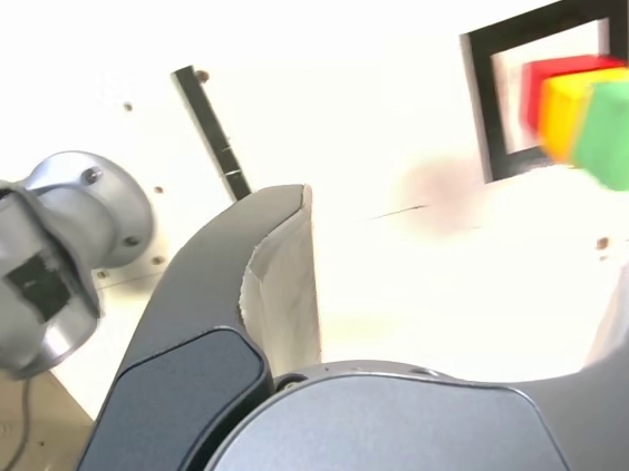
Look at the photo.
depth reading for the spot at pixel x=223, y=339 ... 72 mm
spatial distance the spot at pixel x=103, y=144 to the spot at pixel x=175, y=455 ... 323 mm
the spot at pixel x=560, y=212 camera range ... 330 mm
